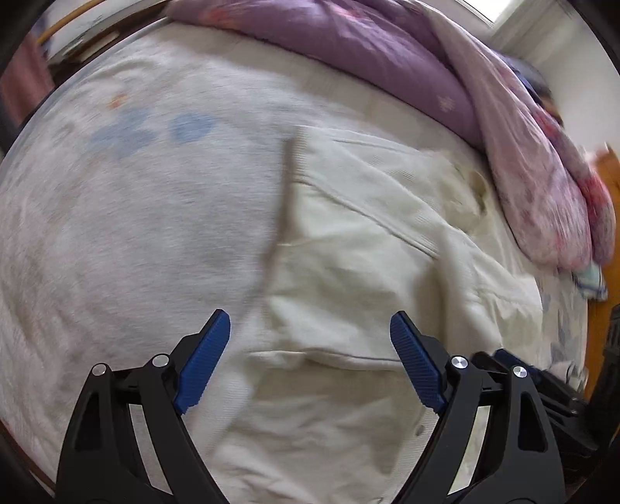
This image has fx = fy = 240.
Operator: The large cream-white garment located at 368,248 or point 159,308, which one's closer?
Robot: Point 159,308.
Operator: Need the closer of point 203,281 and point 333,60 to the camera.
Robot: point 203,281
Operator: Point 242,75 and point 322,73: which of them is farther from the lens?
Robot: Probably point 322,73.
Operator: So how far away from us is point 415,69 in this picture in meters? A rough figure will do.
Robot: 0.34 m.
